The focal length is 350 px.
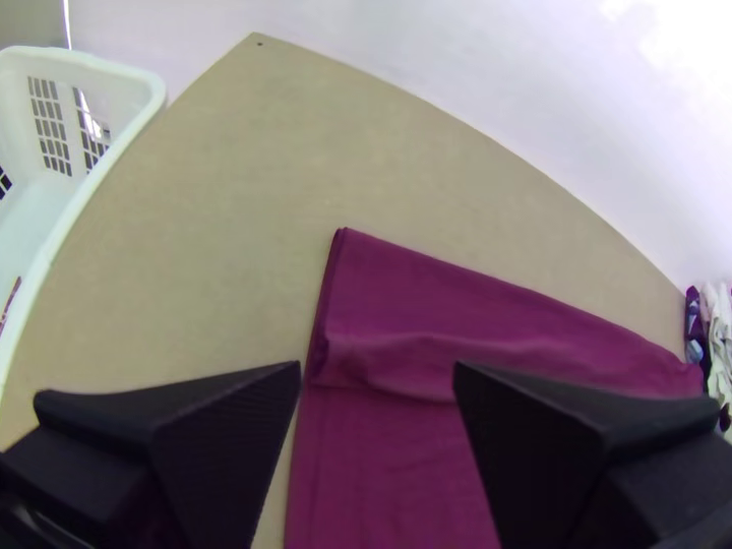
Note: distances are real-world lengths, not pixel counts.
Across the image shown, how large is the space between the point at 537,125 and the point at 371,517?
50.8 centimetres

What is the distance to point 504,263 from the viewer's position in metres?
0.337

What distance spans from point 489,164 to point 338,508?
1.289ft

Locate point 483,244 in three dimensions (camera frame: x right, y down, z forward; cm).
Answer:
(11.7, -3.0, 33.5)

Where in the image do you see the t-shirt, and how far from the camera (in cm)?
[402,459], 22.5 cm

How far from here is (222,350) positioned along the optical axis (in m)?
0.215

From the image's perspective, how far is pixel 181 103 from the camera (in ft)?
0.915

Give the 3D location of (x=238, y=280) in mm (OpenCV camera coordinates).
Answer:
(-90, 4, 238)

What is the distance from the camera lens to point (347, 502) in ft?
0.657

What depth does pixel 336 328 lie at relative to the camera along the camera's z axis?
0.245 m

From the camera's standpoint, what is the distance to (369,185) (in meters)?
0.313

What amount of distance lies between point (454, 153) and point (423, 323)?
215 mm

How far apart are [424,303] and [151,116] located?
30.8 cm

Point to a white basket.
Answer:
(66,228)

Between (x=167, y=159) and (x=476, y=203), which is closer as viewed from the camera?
(x=167, y=159)

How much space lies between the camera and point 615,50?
0.954 feet

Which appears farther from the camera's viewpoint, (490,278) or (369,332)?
(490,278)

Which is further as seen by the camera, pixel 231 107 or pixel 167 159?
pixel 231 107

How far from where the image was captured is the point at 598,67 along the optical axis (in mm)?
322
